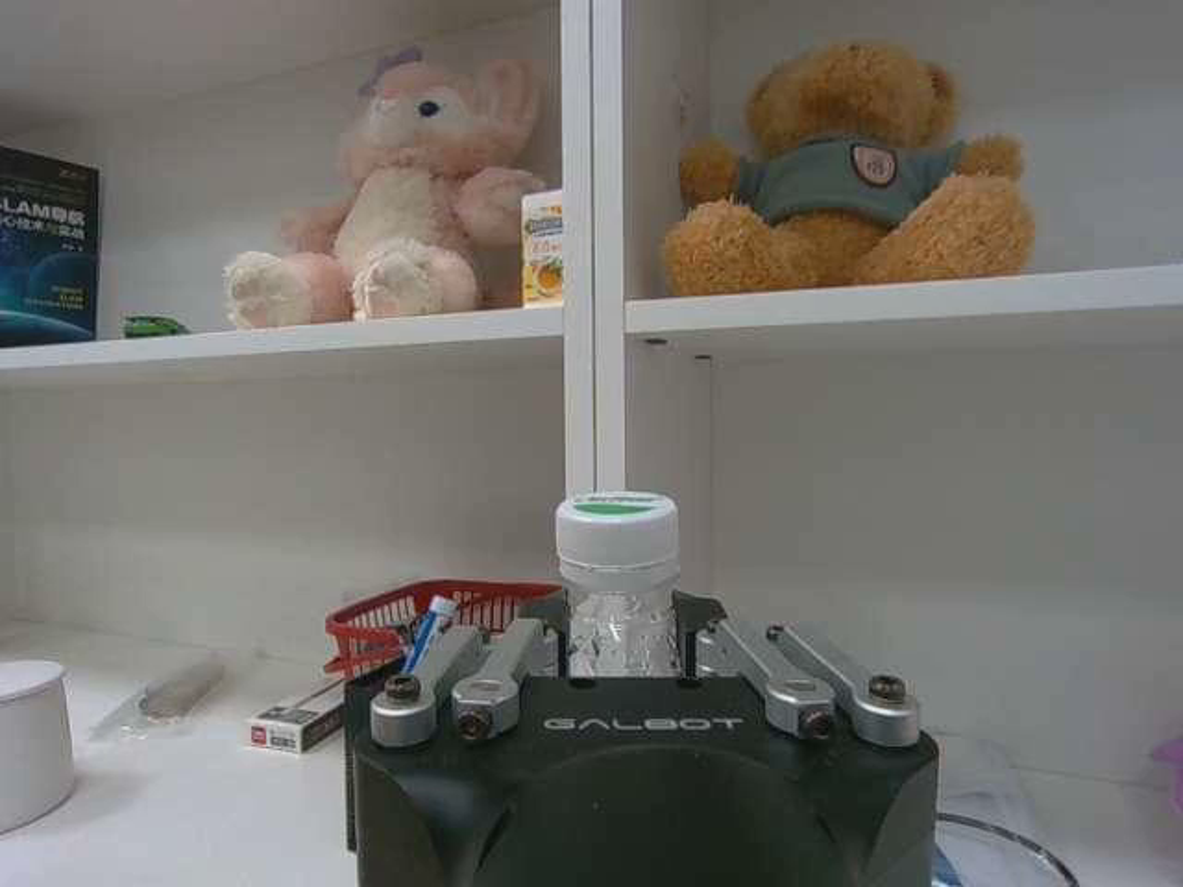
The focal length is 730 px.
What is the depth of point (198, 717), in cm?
67.3
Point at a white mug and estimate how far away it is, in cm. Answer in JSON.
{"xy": [28, 741], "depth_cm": 49.9}
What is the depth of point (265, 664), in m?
0.81
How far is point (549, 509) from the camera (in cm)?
69.9
